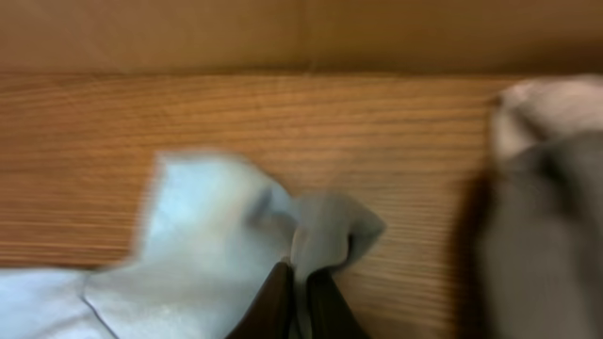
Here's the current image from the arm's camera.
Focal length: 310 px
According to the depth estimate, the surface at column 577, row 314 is 11.1 centimeters from the camera.
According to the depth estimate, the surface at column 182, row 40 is 19.0 centimeters from the camera.
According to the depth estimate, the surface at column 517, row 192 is 13.2 centimeters from the camera.
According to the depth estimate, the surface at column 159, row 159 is 21.1 centimeters from the camera.
